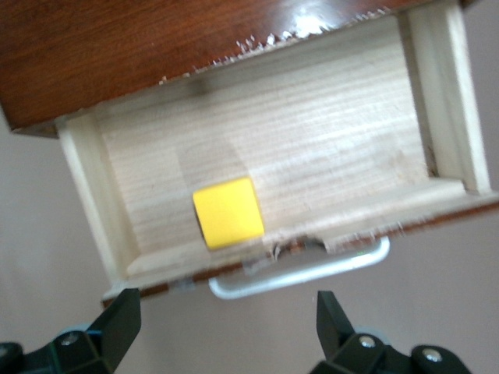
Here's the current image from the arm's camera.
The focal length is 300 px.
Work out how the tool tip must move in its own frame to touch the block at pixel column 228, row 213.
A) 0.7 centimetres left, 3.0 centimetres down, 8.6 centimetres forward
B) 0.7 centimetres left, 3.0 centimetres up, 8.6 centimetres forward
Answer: B)
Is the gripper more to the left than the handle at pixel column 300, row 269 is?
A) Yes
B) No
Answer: A)
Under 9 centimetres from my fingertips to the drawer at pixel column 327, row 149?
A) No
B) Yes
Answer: A)
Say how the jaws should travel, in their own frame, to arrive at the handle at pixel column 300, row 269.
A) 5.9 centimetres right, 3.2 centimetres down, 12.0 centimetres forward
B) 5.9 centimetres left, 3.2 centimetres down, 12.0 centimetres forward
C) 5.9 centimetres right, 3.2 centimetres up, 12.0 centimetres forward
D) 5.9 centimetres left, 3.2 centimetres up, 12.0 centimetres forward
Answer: A)
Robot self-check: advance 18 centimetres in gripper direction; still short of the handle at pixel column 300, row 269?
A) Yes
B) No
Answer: B)
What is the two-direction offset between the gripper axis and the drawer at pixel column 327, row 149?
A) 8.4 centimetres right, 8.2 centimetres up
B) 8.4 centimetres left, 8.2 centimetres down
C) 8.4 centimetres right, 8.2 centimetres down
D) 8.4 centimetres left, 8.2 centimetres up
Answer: A)
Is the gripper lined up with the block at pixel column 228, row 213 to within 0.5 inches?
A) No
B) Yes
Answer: A)
